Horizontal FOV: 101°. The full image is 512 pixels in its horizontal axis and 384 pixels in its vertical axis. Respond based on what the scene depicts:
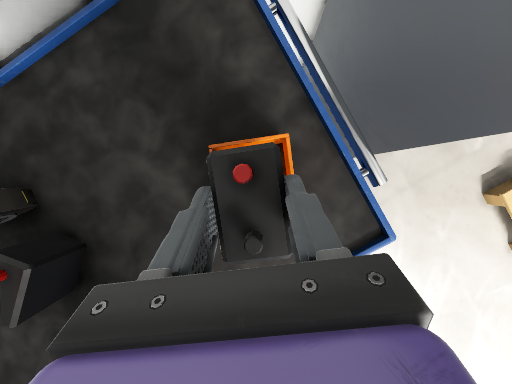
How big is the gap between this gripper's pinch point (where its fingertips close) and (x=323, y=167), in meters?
0.16

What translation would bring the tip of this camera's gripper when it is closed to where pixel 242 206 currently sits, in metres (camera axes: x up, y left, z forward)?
(-0.006, 0.005, -0.013)

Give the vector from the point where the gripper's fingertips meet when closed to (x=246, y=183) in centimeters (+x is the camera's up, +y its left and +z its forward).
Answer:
(1.0, 0.2, -1.5)

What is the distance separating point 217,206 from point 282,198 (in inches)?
1.72

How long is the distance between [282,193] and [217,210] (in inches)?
1.78

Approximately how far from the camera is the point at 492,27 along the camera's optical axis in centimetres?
28.7

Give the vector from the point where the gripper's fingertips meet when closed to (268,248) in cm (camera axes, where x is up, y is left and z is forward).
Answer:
(-3.4, -1.2, -1.2)

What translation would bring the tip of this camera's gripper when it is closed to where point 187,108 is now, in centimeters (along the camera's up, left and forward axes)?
(11.6, 8.8, 12.9)

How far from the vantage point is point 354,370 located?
0.04 metres

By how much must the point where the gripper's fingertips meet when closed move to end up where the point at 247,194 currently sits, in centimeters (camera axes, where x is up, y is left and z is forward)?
(0.2, 0.2, -1.4)

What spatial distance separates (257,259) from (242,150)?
74mm

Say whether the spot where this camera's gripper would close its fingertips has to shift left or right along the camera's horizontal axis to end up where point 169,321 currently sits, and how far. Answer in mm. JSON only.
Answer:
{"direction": "left", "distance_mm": 18}

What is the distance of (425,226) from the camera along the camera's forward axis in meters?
1.22

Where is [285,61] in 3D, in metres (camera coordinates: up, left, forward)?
(0.167, -0.038, 0.270)

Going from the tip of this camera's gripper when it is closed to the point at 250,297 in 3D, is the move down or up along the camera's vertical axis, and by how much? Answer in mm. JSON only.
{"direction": "down", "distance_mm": 25}

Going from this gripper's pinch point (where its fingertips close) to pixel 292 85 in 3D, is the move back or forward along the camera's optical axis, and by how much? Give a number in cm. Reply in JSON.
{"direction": "forward", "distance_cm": 11.9}

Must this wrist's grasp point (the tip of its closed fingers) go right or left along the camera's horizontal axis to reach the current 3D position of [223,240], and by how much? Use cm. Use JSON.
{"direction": "left", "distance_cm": 1.8}

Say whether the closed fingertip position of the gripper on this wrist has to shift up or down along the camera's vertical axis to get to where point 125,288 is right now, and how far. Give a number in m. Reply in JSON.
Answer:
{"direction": "down", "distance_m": 0.026}

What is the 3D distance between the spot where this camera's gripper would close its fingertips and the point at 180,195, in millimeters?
173

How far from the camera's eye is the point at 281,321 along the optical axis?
0.05 m
